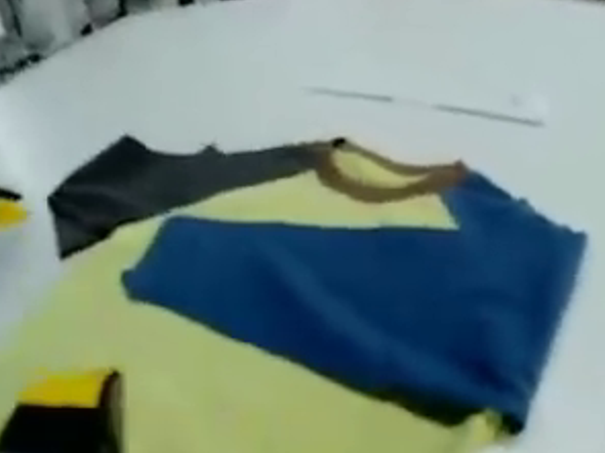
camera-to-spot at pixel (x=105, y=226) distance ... 38.3 cm
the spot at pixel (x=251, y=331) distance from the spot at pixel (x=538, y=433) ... 17.0 cm
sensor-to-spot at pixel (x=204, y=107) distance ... 55.4 cm
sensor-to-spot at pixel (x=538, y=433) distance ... 16.7 cm
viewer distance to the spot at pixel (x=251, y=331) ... 25.6 cm
